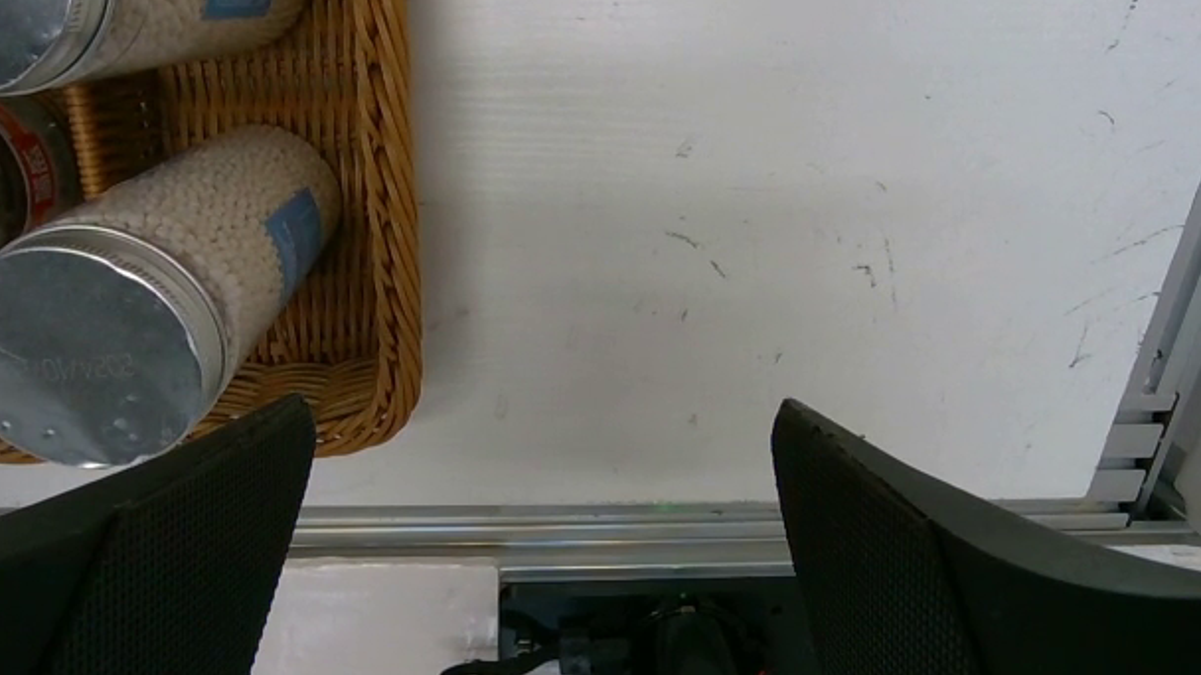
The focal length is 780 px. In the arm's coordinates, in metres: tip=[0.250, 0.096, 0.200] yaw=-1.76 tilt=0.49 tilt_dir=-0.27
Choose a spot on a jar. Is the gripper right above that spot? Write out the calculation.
Jar: at (91, 344)
Going straight down, the gripper lands at: (540, 188)
Offset right in the picture ~ -0.100 m
Offset up in the picture ~ 0.003 m
Picture right, in the arm's axes = (cos(yaw), sin(yaw)) = (cos(-1.76), sin(-1.76)) = (-0.188, -0.982)
Picture up, in the arm's axes = (-sin(yaw), cos(yaw)) = (0.982, -0.188)
Move = offset right * picture right + offset up * picture up = -0.100 * (-0.188, -0.982) + 0.003 * (0.982, -0.188) = (0.022, 0.098) m
Target = tip + move = (0.250, 0.096) + (0.022, 0.098) = (0.272, 0.194) m
Length of the move = sqrt(0.022**2 + 0.098**2) = 0.100 m
Lined up (within 0.02 m)? 0.100 >= 0.02, so no
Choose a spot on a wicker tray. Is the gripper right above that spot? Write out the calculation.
Wicker tray: at (328, 83)
Going straight down, the gripper lands at: (540, 188)
Offset right in the picture ~ -0.082 m
Offset up in the picture ~ 0.043 m
Picture right, in the arm's axes = (cos(yaw), sin(yaw)) = (cos(-1.76), sin(-1.76)) = (-0.188, -0.982)
Picture up, in the arm's axes = (-sin(yaw), cos(yaw)) = (0.982, -0.188)
Move = offset right * picture right + offset up * picture up = -0.082 * (-0.188, -0.982) + 0.043 * (0.982, -0.188) = (0.058, 0.072) m
Target = tip + move = (0.250, 0.096) + (0.058, 0.072) = (0.308, 0.168) m
Length of the move = sqrt(0.058**2 + 0.072**2) = 0.092 m
Lined up (within 0.02 m)? 0.092 >= 0.02, so no
